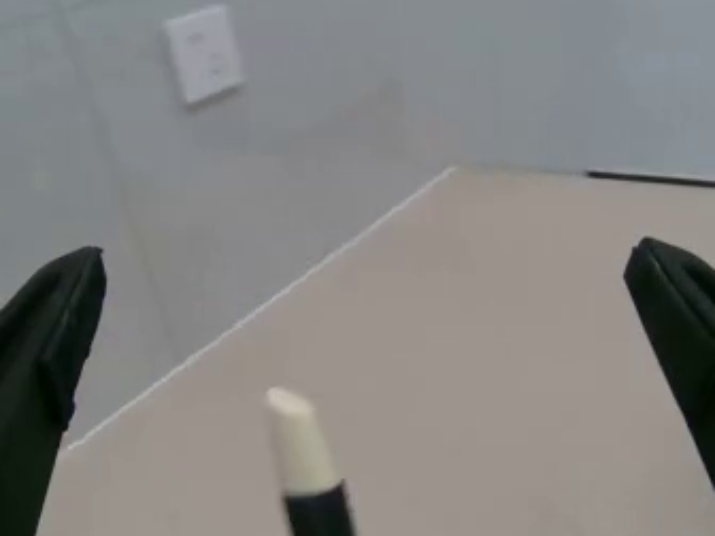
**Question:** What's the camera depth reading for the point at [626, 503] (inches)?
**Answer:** 22.2 inches, roughly.

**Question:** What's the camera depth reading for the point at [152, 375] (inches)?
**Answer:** 31.2 inches, roughly.

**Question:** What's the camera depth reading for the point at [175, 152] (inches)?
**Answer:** 31.4 inches, roughly.

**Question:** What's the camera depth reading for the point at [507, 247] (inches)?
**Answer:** 41.5 inches, roughly.

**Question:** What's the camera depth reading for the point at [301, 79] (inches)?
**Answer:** 37.9 inches, roughly.

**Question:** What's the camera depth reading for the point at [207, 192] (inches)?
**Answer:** 33.1 inches, roughly.

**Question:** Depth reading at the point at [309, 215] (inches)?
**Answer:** Somewhere near 39.3 inches.

